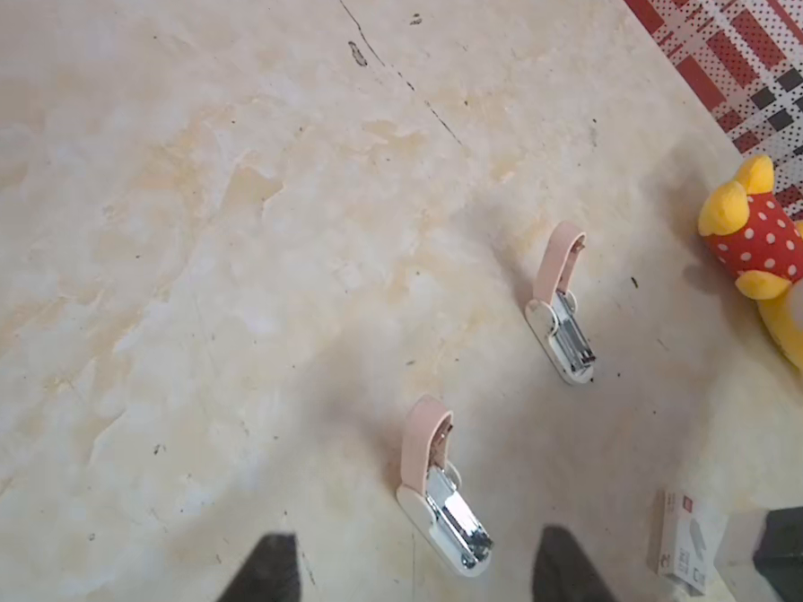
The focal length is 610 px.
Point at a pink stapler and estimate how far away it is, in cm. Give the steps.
Pixel: (429, 494)
Edge pixels: (410, 411), (462, 575)
Span in pixels = √((462 − 410)² + (575 − 411)²) = 172 px
Physical span ≈ 8.9 cm
Distance from the camera = focal length × physical span / span in pixels = 610 × 8.9 / 172 = 31.6 cm
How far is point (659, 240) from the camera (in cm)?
54.7
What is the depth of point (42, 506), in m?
0.266
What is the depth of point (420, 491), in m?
0.328
